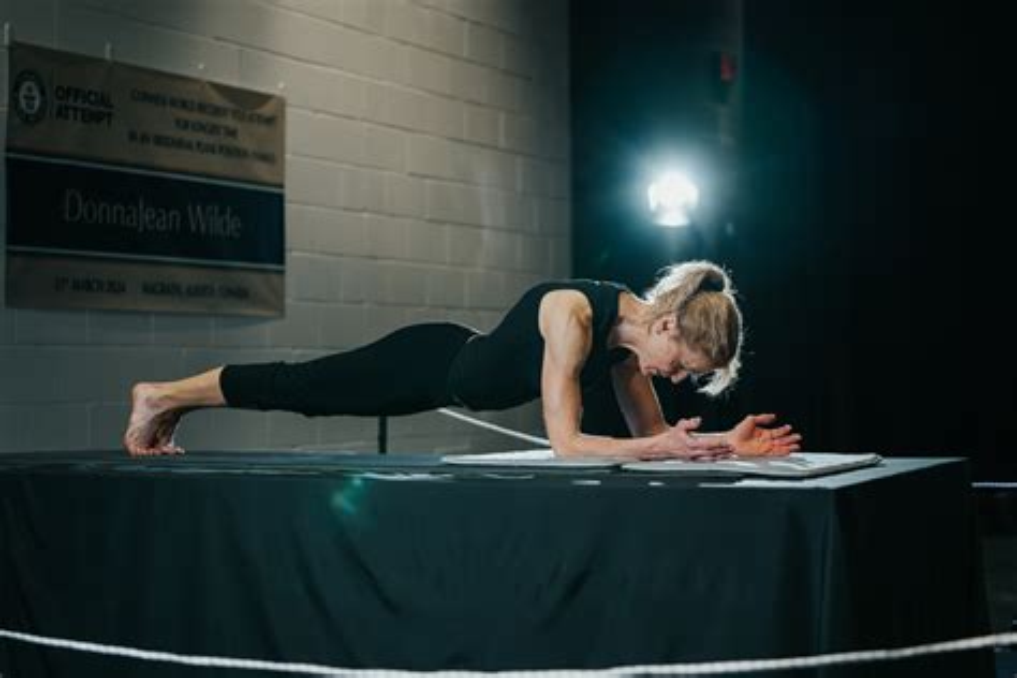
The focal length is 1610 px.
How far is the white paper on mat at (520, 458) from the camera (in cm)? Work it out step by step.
Edges: (441, 457), (619, 460)
Actual size ≈ 34.1 cm
Apparent size = √((619 - 441)² + (460 - 457)²) = 178 px
Distance = focal length × actual size / apparent size = 1610 × 34.1 / 178 = 308.4 cm
